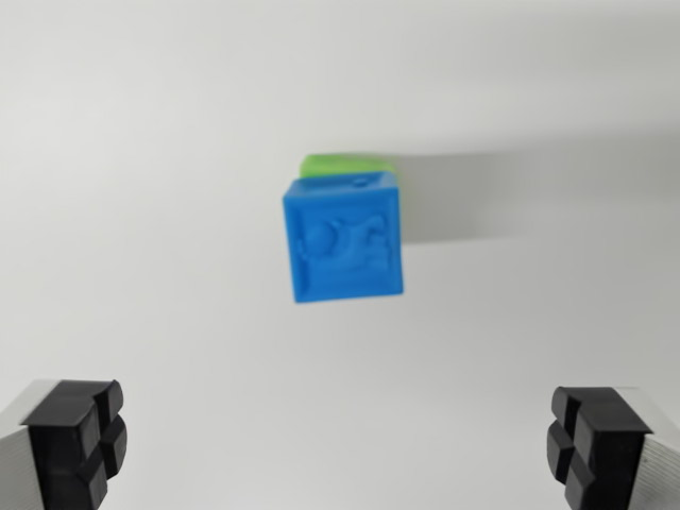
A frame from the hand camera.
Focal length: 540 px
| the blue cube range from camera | 0.252 m |
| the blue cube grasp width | 0.052 m |
